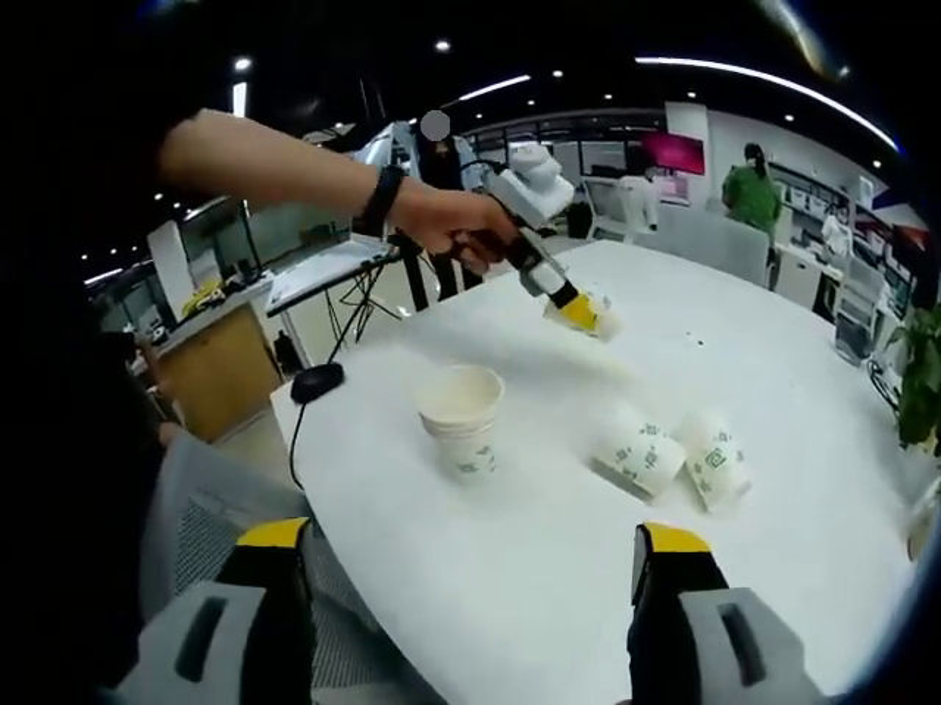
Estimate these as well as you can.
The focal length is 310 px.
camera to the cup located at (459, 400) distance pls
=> I'd say 25.5 cm.
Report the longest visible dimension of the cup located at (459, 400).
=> It's 10.0 cm long.
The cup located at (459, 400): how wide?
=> 5.7 cm wide.
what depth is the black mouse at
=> About 44.5 cm from the camera.
